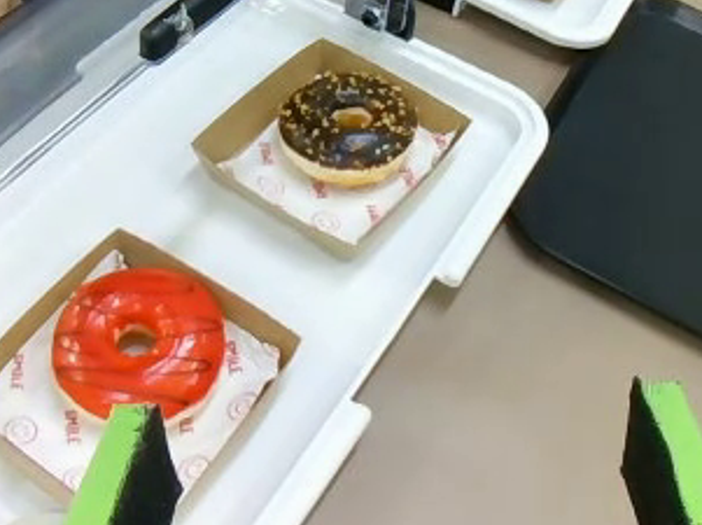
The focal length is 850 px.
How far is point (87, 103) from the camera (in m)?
0.33
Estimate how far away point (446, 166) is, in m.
0.57
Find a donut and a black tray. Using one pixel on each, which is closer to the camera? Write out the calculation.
Donut: at (138, 339), depth ≈ 43.7 cm
Black tray: at (698, 178), depth ≈ 60.8 cm
Compare the depths: 43.7 < 60.8
Answer: donut
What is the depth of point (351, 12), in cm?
63.2
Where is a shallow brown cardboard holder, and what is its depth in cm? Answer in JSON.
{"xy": [253, 318], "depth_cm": 45.8}
